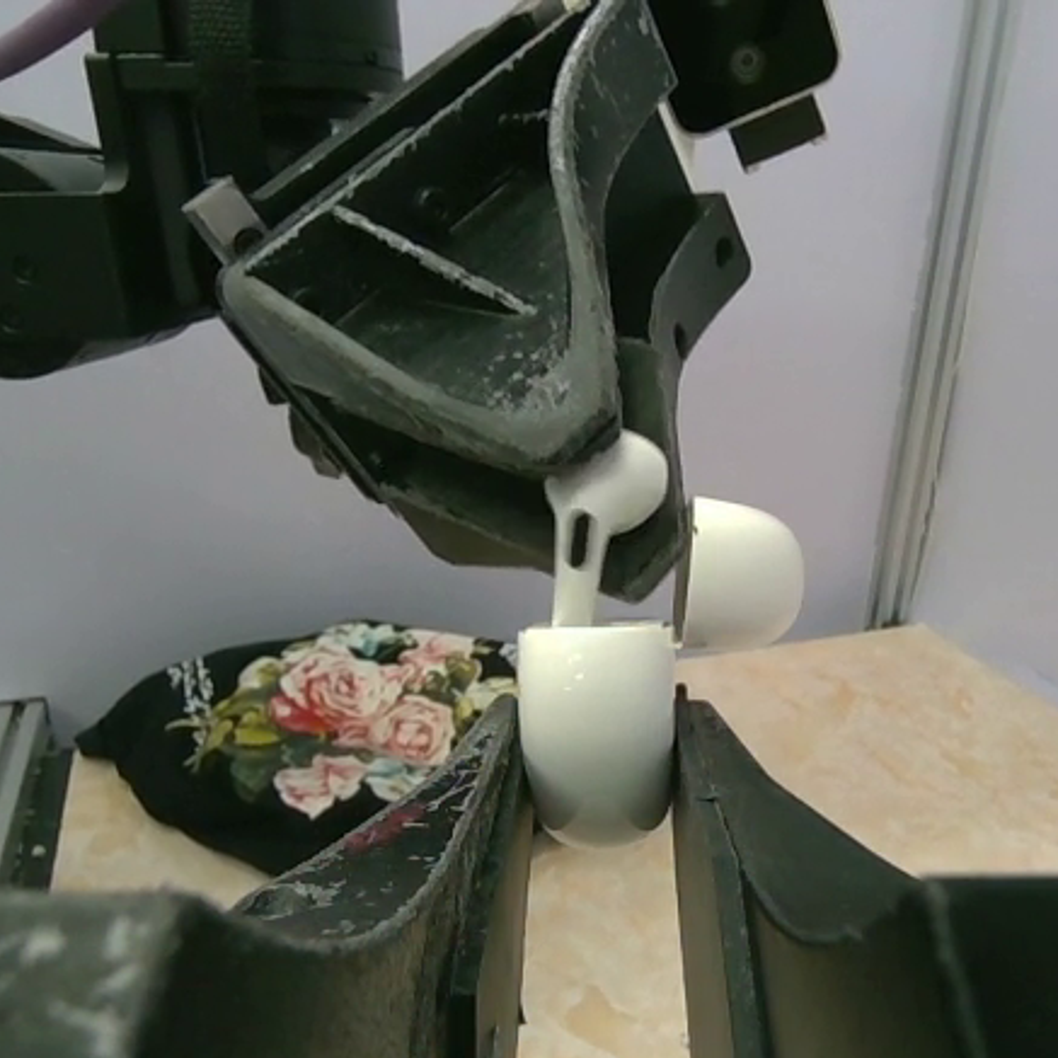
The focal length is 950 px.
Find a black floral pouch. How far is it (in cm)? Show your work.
Pixel: (265, 749)
Endpoints: (153, 817), (434, 632)
Size in the image = sqrt((434 - 153)**2 + (817 - 632)**2) = 336 px
Physical size ~ 20.9 cm
Depth = focal length * physical size / size in the image = 950 * 20.9 / 336 = 59.1 cm
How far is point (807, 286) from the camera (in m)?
0.793
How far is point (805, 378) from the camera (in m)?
0.826
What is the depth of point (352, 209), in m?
0.163
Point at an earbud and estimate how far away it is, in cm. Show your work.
Pixel: (616, 490)
Endpoints: (554, 580), (636, 437)
Size in the image = sqrt((636 - 554)**2 + (580 - 437)**2) = 165 px
Physical size ~ 2.2 cm
Depth = focal length * physical size / size in the image = 950 * 2.2 / 165 = 12.7 cm
